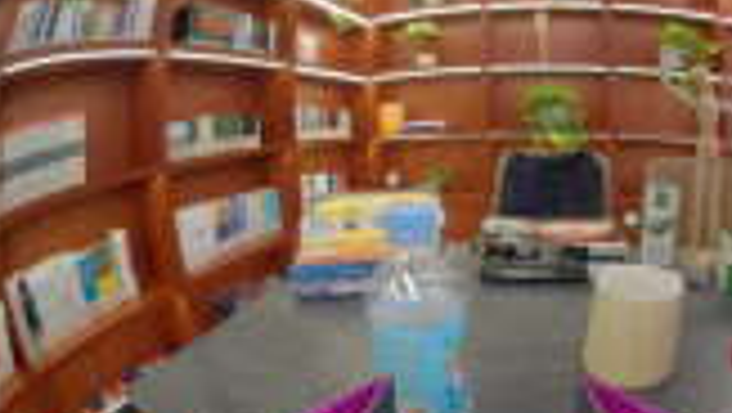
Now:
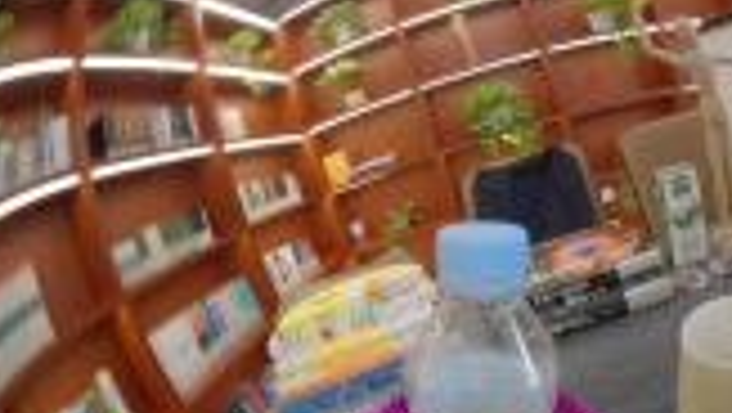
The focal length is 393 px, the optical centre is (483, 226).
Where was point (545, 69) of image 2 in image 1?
[607, 86]
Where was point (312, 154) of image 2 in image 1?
[371, 98]
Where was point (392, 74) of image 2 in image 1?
[467, 48]
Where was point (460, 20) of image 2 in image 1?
[543, 17]
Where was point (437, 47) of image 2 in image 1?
[515, 36]
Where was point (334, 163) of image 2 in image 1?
[389, 113]
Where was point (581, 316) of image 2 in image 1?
[548, 270]
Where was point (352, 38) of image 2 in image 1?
[439, 4]
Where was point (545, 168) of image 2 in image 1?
[572, 168]
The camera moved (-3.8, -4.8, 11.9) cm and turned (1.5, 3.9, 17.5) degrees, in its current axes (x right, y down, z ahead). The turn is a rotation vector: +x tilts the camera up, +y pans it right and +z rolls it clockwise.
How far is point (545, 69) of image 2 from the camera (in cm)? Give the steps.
Same point in image 1: (607, 86)
Lens distortion: too large to triangulate
Estimated depth ≈ 221.5 cm
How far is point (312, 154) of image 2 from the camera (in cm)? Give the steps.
Same point in image 1: (371, 98)
Lens distortion: too large to triangulate
Estimated depth ≈ 243.3 cm
